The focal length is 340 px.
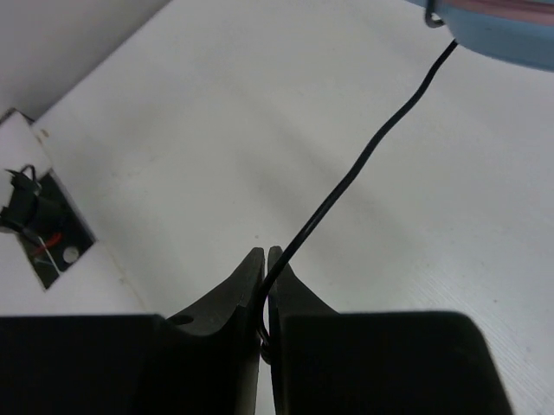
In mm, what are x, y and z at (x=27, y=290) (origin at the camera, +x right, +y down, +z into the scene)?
(-435, 140, 585)

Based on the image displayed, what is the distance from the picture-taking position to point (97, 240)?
582mm

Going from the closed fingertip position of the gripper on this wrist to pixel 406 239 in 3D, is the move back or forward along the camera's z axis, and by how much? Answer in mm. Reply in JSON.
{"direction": "forward", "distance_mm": 315}

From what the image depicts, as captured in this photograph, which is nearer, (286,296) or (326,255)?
(286,296)

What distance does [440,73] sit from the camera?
52.2 centimetres

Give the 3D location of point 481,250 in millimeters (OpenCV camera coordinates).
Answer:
(263, 52, 439)

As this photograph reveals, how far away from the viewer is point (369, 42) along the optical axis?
569 mm

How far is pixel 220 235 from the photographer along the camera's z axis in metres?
0.53

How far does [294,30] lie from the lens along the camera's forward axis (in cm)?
61.4

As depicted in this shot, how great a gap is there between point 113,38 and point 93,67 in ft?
0.27

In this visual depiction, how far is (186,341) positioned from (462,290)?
18.46 inches

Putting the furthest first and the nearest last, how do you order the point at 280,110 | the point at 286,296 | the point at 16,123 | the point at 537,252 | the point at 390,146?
the point at 16,123, the point at 280,110, the point at 390,146, the point at 537,252, the point at 286,296

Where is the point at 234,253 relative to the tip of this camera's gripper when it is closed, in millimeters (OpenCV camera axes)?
(-62, 47, 369)

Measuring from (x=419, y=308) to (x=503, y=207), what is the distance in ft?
0.57

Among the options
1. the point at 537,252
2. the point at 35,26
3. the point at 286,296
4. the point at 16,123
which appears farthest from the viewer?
the point at 16,123

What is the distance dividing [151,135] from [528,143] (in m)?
0.60

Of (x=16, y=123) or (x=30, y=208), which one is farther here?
(x=16, y=123)

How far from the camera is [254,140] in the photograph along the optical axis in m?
0.57

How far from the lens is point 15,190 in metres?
0.50

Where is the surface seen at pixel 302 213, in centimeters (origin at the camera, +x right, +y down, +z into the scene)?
(3.5, 0.6, 51.1)

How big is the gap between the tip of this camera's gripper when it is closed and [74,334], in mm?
117

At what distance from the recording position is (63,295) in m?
0.56

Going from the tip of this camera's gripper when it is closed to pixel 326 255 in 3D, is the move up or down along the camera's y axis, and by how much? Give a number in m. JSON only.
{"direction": "down", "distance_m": 0.045}

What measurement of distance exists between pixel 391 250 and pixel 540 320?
0.611 ft

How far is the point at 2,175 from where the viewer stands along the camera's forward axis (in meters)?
0.51

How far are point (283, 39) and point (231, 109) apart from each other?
162 mm

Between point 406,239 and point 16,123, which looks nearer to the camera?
point 406,239
